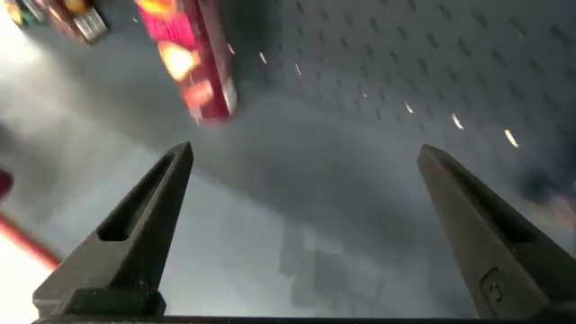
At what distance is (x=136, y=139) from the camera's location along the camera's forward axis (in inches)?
15.12

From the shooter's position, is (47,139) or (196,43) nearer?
(196,43)

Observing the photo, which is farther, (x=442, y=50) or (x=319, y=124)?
(x=319, y=124)

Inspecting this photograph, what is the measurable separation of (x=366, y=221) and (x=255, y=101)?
21.0 cm

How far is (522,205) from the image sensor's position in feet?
1.020

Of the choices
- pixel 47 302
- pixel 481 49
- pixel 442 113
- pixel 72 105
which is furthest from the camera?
pixel 72 105

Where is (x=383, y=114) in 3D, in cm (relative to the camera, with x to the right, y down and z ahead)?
(11.5, -5.5, 35.0)

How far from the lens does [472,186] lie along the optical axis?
9.5 cm

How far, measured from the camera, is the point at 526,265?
0.069 m

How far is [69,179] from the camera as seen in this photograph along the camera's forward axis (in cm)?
35.2

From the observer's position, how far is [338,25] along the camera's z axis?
11.47 inches

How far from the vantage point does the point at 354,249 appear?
0.949ft

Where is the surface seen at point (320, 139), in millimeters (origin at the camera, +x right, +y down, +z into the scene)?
(43, -26, 365)

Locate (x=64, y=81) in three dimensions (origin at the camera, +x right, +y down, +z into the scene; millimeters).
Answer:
(-337, -122, 455)

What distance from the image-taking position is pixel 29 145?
38.9 cm

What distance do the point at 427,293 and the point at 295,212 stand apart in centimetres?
14.2

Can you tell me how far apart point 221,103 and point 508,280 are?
1.059 feet

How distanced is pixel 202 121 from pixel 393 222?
26.1 centimetres

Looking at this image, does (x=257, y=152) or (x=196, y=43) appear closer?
(x=196, y=43)

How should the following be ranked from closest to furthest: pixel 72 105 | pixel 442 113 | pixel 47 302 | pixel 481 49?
pixel 47 302, pixel 481 49, pixel 442 113, pixel 72 105

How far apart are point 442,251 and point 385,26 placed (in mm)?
216

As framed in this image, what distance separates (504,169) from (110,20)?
23.45 inches

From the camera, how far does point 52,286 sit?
64mm
